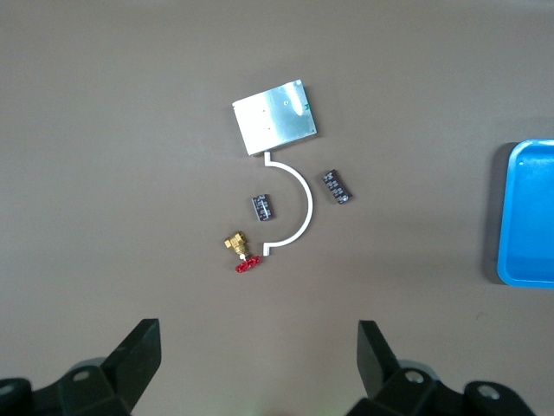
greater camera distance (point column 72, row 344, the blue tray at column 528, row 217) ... point column 72, row 344
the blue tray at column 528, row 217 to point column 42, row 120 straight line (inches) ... 38.0
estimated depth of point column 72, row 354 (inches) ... 28.8
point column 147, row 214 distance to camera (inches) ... 26.8
